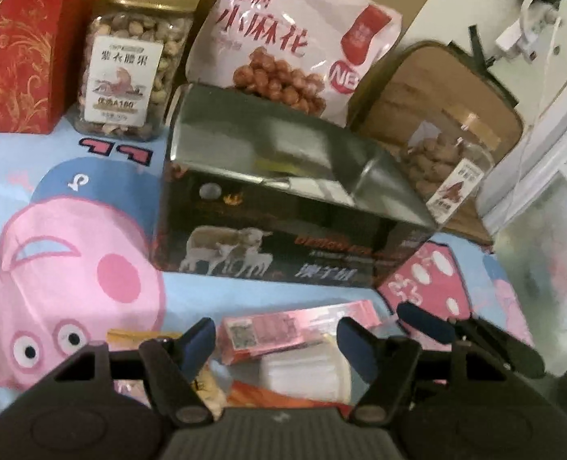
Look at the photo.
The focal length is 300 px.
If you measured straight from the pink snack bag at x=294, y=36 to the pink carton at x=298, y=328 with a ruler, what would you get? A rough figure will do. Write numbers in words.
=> two hundred seventy millimetres
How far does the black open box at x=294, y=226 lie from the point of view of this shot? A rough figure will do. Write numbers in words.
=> one hundred seventy-six millimetres
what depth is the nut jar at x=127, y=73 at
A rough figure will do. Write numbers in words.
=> two hundred six millimetres
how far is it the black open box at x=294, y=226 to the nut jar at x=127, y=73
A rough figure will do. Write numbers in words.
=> one hundred ninety-four millimetres
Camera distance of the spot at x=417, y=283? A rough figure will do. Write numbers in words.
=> two hundred ninety-five millimetres
